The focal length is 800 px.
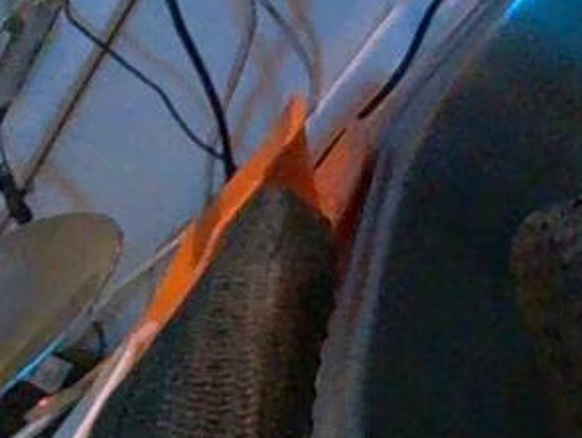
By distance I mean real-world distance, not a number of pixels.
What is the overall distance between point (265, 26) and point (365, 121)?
0.104 meters

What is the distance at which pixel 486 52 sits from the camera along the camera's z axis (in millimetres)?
444

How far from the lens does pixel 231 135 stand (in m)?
0.628

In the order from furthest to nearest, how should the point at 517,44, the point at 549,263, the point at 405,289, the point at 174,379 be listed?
the point at 517,44 > the point at 405,289 > the point at 549,263 > the point at 174,379

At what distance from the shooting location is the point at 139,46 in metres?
0.602

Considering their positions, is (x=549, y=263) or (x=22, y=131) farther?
(x=22, y=131)

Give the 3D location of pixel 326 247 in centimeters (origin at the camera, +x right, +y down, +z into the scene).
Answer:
(0.4, 0.3, 9.0)

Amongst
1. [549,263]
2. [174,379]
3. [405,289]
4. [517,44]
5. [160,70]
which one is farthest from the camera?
[160,70]

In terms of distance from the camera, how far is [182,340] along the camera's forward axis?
7.1 cm

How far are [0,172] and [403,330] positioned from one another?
469 mm

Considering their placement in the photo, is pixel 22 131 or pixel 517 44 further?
pixel 22 131

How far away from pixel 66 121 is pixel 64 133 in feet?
0.040

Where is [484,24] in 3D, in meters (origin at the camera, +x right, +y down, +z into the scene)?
(0.115, -0.116, 0.451)

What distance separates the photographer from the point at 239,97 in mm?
610

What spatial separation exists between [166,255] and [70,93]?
6.40 inches

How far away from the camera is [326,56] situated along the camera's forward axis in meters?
0.578

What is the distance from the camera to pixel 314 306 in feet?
0.263

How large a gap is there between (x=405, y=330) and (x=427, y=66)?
0.756 ft

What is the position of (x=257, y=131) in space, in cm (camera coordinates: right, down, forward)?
(-2.6, -7.0, 62.1)

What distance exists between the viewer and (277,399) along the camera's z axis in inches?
2.67

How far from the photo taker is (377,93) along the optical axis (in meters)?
0.573

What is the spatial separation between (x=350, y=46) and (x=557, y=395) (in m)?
0.511

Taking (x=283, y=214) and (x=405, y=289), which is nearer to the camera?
(x=283, y=214)
